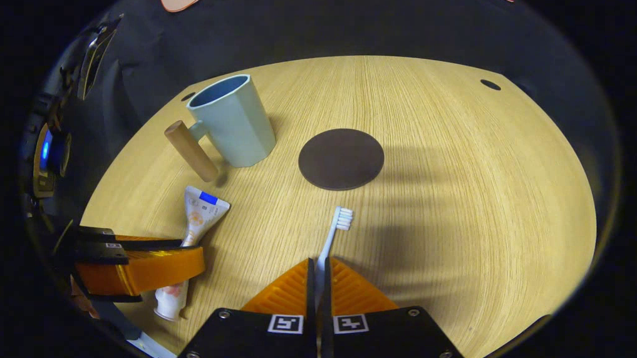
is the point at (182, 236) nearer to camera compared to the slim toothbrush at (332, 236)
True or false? false
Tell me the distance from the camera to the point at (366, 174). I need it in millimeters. 182
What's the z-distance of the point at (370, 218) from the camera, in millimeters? 156
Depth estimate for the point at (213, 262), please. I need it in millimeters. 152
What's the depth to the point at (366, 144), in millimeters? 207
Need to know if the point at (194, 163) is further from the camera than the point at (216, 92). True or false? false
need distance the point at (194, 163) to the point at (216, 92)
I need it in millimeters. 102
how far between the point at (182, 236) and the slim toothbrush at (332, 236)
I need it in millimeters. 165
